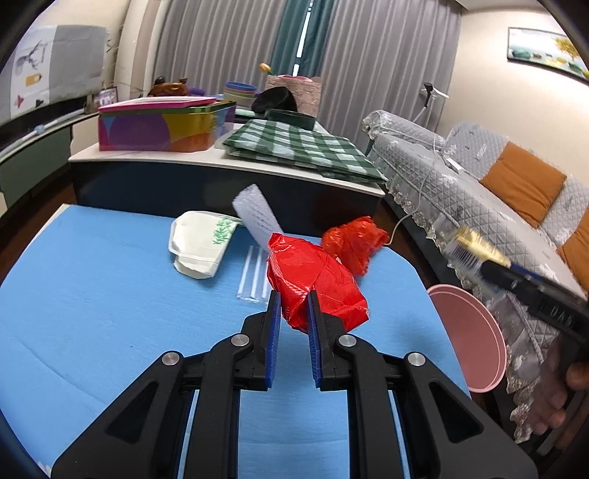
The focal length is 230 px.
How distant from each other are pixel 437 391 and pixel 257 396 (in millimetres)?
167

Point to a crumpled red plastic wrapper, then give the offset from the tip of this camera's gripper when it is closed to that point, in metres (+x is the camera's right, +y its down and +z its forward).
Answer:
[316, 281], offset (0.013, -0.010, 0.003)

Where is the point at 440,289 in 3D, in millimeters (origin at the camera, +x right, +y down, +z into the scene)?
(299, 100, 390)

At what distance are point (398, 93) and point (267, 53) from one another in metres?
1.293

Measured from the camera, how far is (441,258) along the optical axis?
30.22 inches

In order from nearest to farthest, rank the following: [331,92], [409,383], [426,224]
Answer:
[409,383] < [426,224] < [331,92]

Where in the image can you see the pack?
(465, 249)

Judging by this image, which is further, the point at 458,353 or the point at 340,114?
the point at 340,114

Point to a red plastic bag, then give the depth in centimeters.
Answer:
(355, 240), 26.7 centimeters

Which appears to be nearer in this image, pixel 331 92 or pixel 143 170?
pixel 143 170

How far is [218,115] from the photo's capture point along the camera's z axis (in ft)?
1.119

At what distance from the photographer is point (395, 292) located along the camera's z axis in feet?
1.009

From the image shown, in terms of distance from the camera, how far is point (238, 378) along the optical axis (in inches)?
2.40

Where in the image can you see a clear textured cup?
(257, 217)

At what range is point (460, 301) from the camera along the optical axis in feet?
1.292

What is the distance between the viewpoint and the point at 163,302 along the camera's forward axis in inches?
8.50

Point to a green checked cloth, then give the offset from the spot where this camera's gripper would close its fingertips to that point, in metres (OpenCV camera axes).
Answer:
(297, 150), offset (0.005, -0.177, 0.211)

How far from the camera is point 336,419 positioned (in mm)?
156

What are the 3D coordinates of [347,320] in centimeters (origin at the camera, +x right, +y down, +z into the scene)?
(3.3, 5.0, 13.3)

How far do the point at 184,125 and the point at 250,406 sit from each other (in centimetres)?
36.9

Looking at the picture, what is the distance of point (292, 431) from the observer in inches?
5.62

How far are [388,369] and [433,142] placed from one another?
1.990 m

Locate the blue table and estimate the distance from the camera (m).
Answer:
(110, 294), 0.198 m
